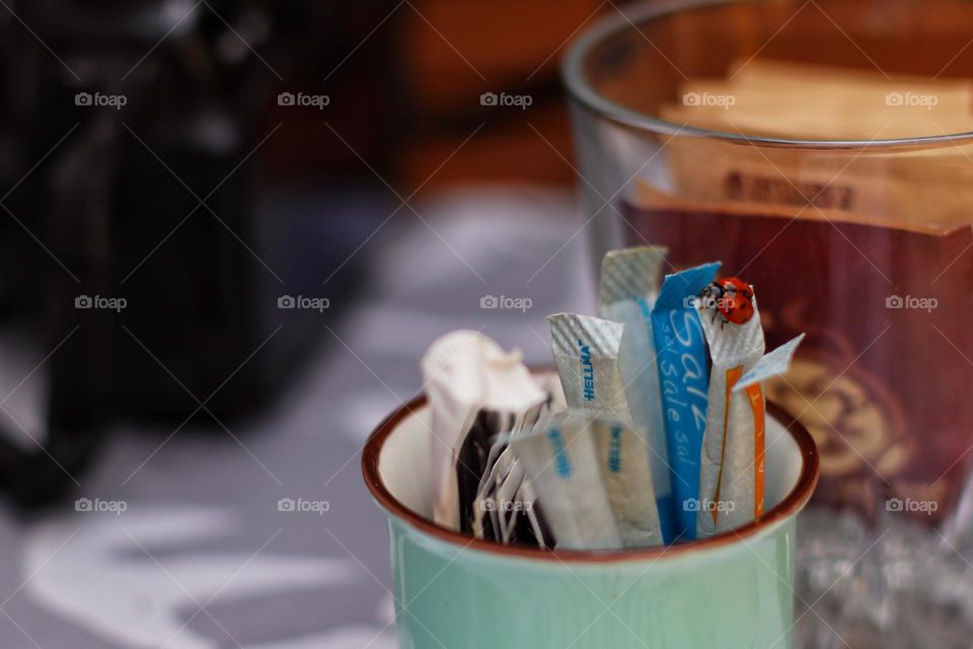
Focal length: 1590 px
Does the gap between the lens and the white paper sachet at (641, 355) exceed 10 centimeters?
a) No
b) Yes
b)
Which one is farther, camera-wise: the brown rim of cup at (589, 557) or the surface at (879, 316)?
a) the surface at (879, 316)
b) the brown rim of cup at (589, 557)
a)
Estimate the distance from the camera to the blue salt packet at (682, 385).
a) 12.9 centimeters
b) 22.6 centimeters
b)
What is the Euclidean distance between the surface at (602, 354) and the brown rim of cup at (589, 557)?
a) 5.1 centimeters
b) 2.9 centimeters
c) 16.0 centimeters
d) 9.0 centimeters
b)
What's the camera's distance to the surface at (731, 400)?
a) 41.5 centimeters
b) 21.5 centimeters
b)
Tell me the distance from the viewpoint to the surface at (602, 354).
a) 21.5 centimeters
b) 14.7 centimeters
a)
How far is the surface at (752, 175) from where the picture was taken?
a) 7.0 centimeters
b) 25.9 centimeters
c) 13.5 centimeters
b)
